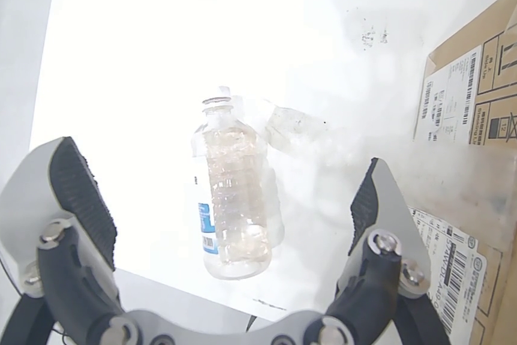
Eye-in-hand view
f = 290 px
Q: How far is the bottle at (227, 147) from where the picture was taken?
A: 27.9 cm.
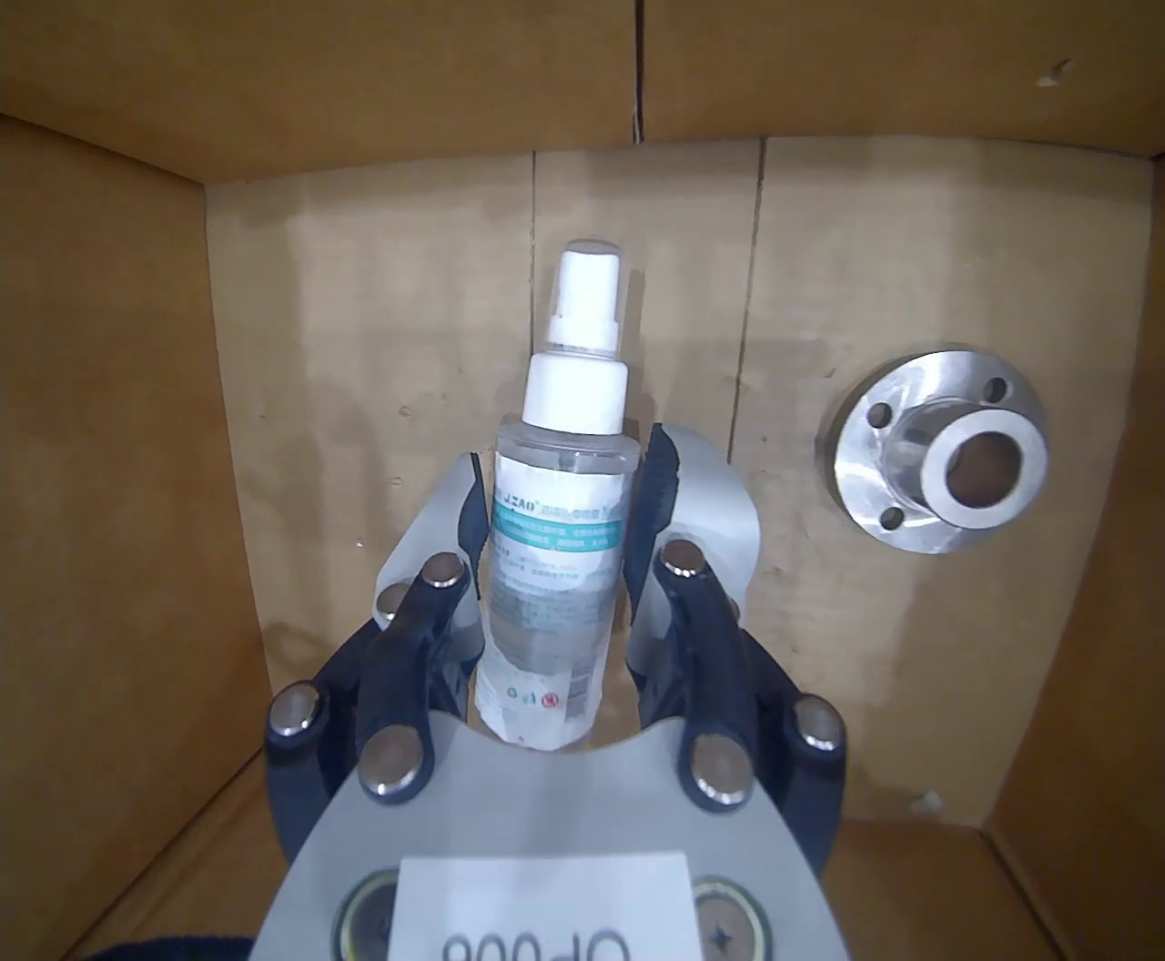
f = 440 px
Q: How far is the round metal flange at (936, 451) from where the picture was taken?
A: 10.1 cm.
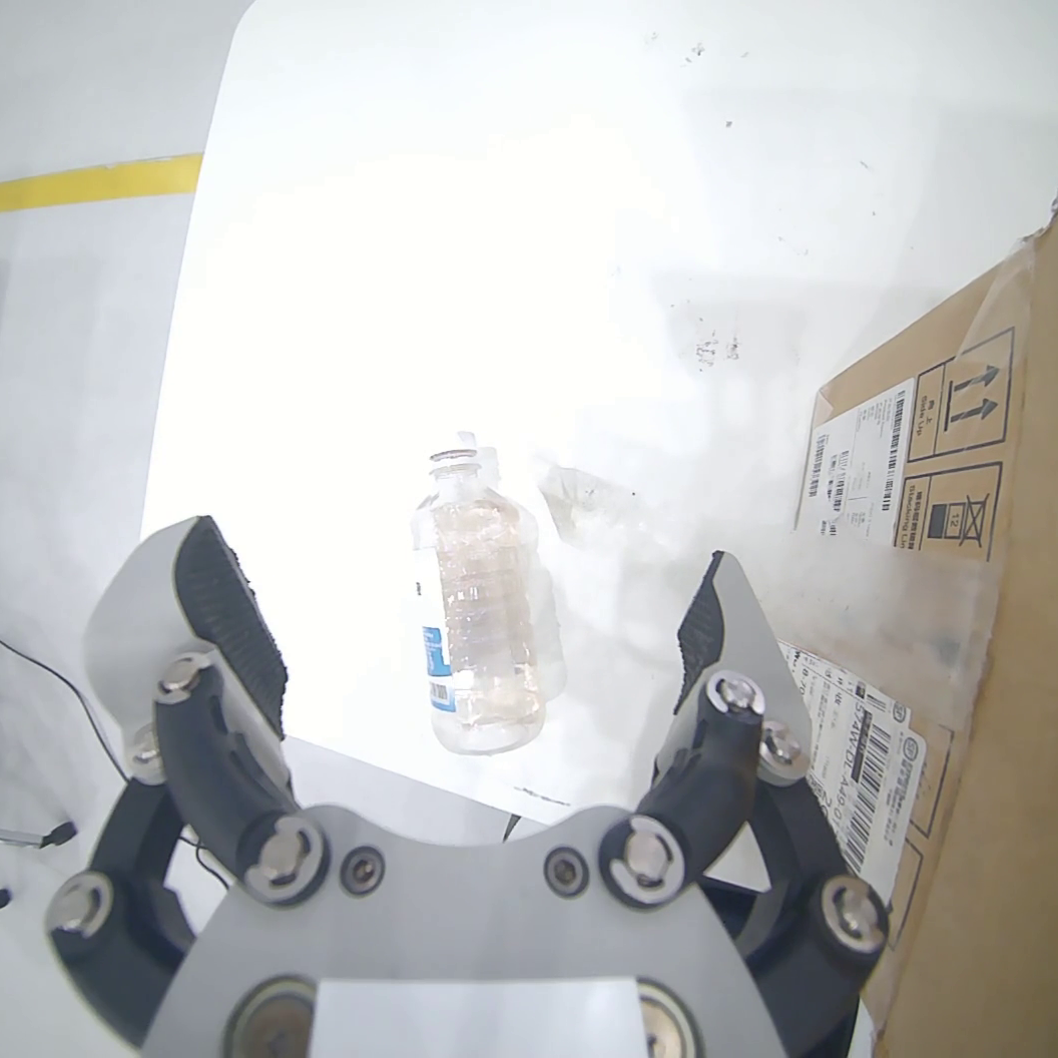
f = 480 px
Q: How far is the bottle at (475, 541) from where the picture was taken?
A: 28.5 cm.
